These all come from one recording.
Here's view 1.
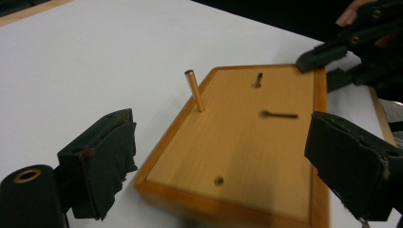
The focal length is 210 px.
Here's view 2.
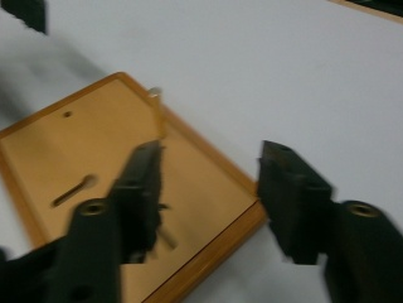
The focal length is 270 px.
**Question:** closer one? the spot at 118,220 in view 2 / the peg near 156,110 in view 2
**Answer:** The spot at 118,220 in view 2.

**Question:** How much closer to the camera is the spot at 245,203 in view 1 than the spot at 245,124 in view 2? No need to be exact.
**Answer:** 11cm.

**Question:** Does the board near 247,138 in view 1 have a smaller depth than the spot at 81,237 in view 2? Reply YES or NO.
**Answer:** NO.

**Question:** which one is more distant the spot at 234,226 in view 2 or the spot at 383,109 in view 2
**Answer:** The spot at 383,109 in view 2.

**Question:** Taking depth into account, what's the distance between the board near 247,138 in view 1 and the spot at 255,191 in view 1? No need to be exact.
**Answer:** 4cm.

